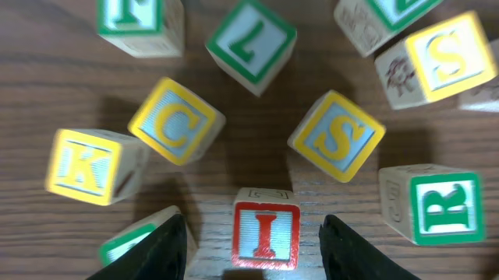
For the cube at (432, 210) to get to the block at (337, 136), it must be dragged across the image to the left.
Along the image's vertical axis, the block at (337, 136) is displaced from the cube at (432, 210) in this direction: up.
